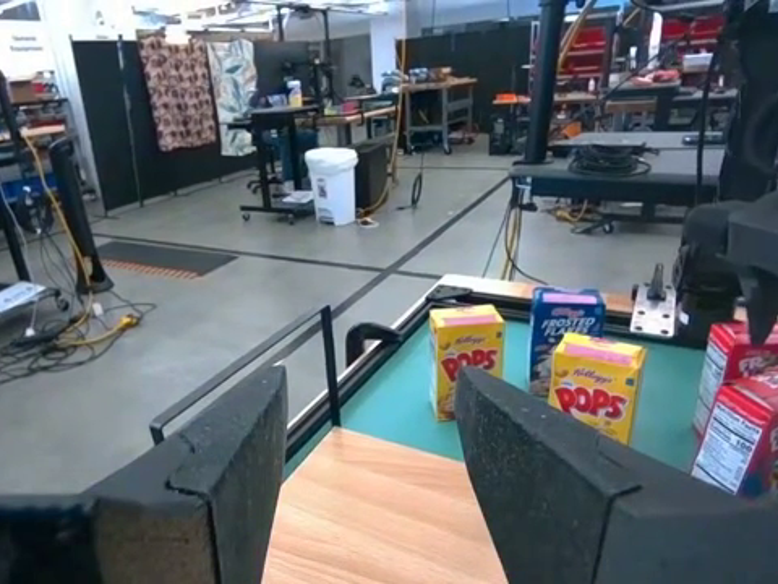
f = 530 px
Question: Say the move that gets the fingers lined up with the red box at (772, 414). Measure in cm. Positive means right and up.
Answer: [+30.8, -15.0]

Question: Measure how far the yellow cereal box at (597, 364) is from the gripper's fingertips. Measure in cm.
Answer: 42.2

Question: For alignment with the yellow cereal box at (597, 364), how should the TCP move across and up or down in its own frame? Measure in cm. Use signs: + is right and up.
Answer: [+22.8, -15.8]

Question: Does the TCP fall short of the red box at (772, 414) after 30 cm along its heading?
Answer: No.

